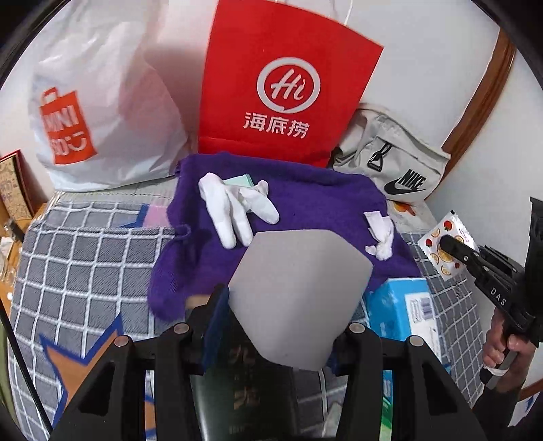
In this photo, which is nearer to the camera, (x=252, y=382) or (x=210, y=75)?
(x=252, y=382)

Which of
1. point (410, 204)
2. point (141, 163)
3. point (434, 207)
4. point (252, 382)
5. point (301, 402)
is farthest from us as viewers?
point (434, 207)

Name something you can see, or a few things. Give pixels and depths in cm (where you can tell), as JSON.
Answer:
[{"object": "purple towel", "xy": [305, 203], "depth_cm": 32.2}, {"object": "red Haidilao paper bag", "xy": [288, 87], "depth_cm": 22.5}, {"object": "blue tissue pack", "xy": [403, 309], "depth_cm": 19.2}, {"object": "grey foam wedge", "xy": [298, 299], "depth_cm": 7.7}, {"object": "checked bed cover", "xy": [78, 257]}, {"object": "white Miniso bag", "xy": [101, 112]}]

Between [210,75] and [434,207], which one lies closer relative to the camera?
[210,75]

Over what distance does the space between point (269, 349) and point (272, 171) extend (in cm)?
28.0

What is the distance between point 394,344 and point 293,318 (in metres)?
0.05

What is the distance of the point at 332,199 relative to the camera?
34.7 centimetres

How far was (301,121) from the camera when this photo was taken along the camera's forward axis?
0.27m

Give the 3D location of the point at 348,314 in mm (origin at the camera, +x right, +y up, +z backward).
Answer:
(33, -33, -79)

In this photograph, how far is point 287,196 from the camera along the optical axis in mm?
318

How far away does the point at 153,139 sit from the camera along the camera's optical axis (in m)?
0.21

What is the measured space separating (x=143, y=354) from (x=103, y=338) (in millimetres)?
153

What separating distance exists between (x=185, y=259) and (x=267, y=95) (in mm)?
229

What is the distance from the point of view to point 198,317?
8.6cm

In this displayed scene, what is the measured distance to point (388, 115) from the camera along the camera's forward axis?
28.1 cm

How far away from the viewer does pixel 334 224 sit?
0.31m

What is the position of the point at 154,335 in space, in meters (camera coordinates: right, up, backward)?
(-0.109, -0.096, -0.162)

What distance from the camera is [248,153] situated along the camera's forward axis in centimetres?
31.2
